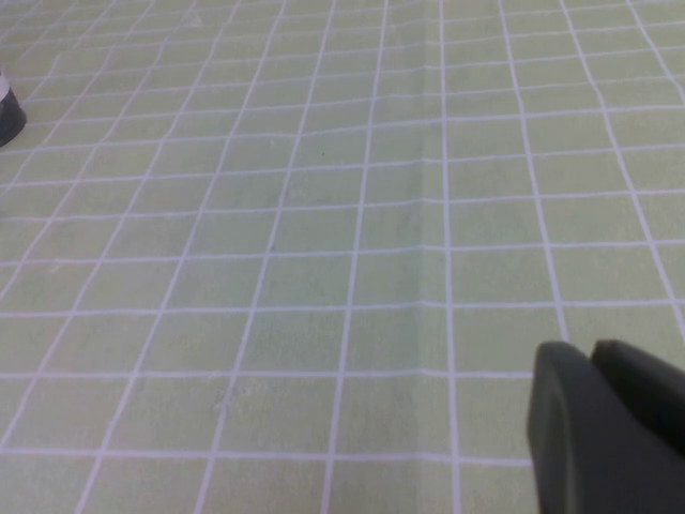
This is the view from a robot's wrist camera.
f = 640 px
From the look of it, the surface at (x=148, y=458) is 262 millimetres from the camera.
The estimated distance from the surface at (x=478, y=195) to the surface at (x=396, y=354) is 117 millimetres.
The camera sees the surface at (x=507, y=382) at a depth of 260 millimetres.
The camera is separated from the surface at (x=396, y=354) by 279 millimetres.
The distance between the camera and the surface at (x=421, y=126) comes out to 410 millimetres.
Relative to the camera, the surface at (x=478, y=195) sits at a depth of 351 millimetres.
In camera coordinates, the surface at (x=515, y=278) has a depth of 301 millimetres.
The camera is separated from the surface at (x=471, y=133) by 395 millimetres.
